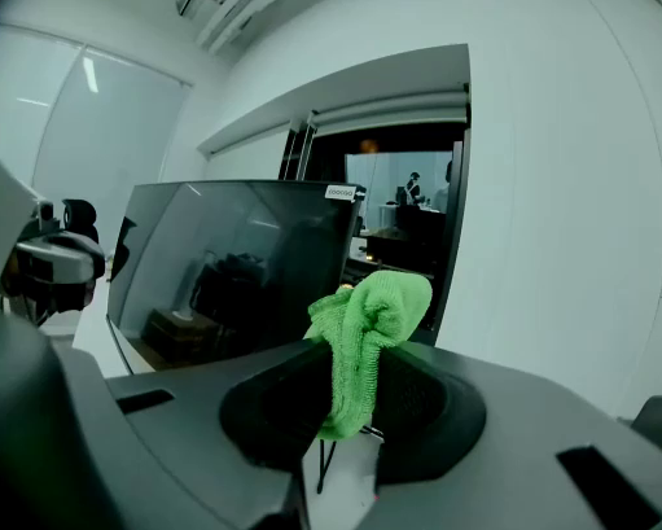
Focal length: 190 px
How far away does the small white sticker located at (341, 191) sit from the point where this was shot? Round it. Answer: 5 inches
the depth at pixel (206, 253)? Round it. Answer: 7 inches
how far apart pixel (202, 138) and the small white sticker located at (341, 191)
Round it. Answer: 84 inches
Need the farther of pixel (202, 138) and pixel (477, 314) from the camera. Answer: Pixel (202, 138)
